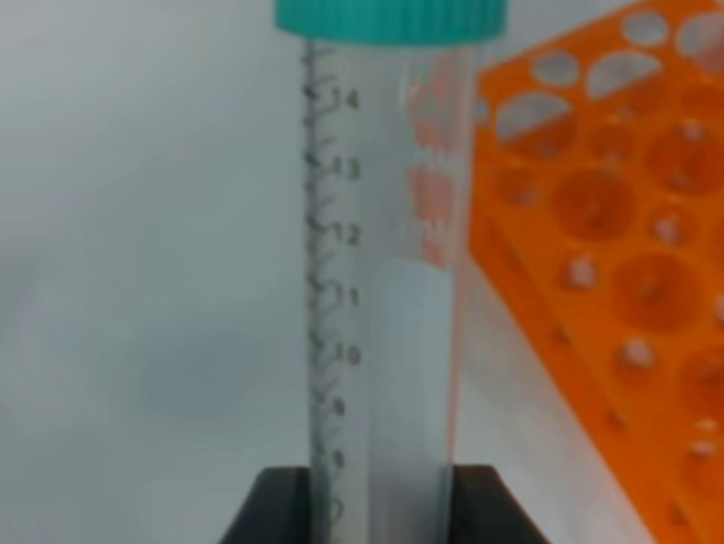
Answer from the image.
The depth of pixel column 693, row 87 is 35.7 centimeters.
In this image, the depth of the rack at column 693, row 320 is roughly 30.8 centimeters.
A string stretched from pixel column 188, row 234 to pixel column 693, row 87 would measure 20.2 centimeters.
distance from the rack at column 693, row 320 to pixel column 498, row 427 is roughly 7.9 centimeters
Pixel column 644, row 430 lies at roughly 29.0 centimeters from the camera.
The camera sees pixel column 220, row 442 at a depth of 35.5 centimeters.
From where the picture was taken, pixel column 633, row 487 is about 31.6 centimeters away.
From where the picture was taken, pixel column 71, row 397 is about 36.7 centimeters away.
